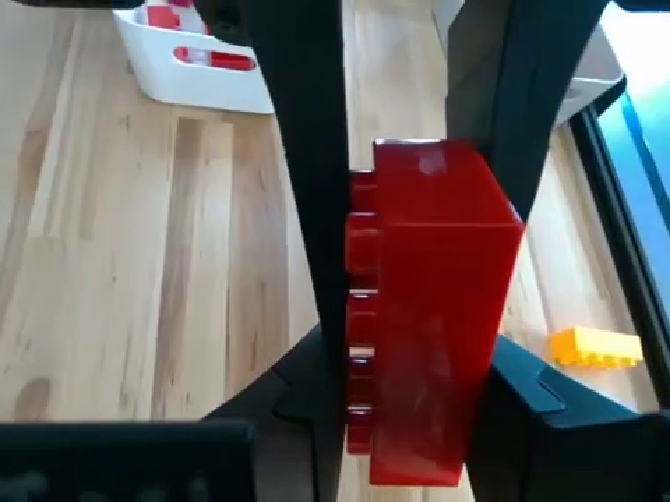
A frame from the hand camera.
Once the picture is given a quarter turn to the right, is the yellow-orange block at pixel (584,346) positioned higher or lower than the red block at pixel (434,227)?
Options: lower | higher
lower

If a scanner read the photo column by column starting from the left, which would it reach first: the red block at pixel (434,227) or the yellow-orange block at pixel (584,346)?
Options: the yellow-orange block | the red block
the red block

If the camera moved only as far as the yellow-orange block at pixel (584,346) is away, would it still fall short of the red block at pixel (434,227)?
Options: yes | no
no

